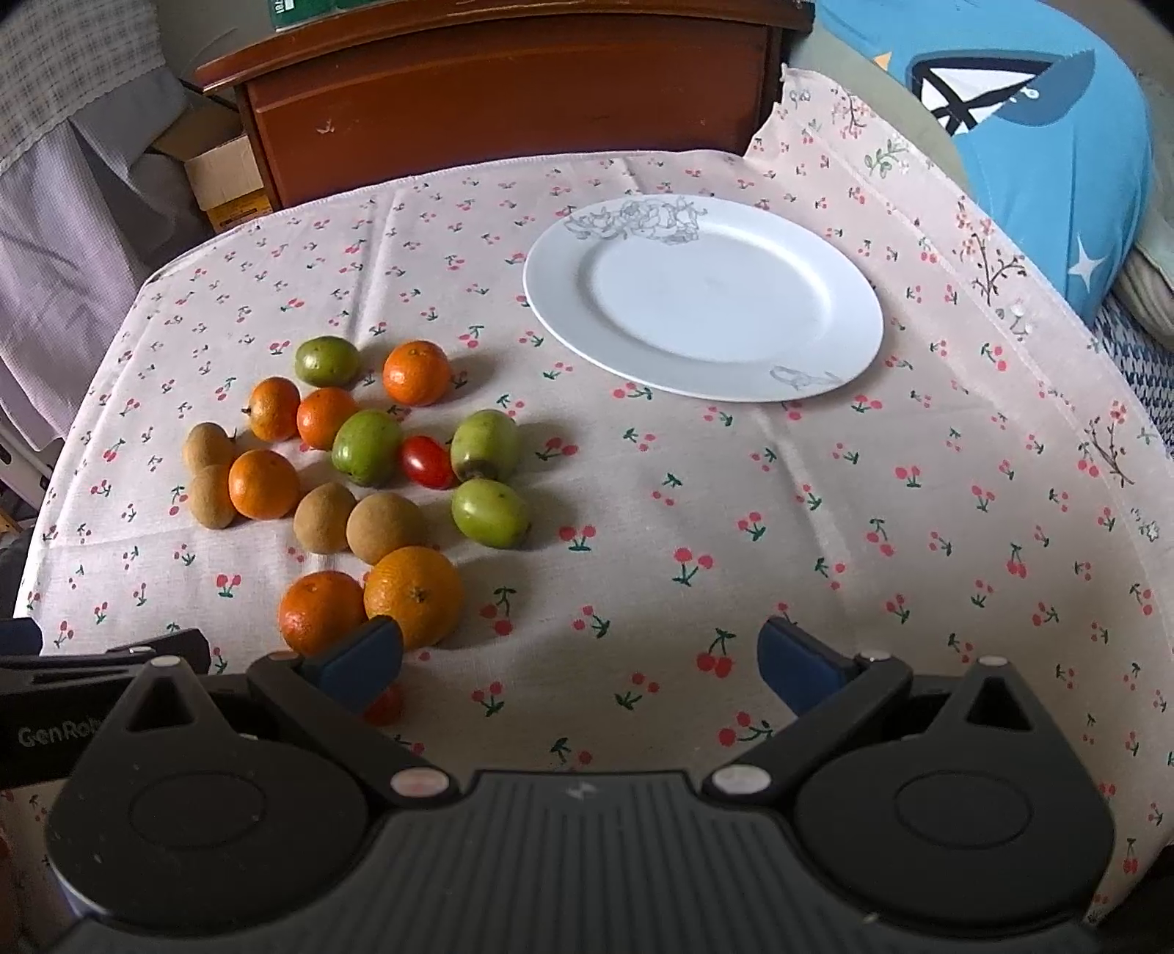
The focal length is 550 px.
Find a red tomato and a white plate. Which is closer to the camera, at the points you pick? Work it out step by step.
Red tomato: pixel (427, 461), depth ≈ 21.3 cm
White plate: pixel (704, 293), depth ≈ 28.7 cm
Depths: 21.3 < 28.7
Closer to the camera: red tomato
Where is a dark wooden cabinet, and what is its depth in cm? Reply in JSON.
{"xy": [506, 95], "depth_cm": 34.7}
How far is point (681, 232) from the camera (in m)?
0.325
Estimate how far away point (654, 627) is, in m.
0.184
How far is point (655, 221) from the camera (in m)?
0.327
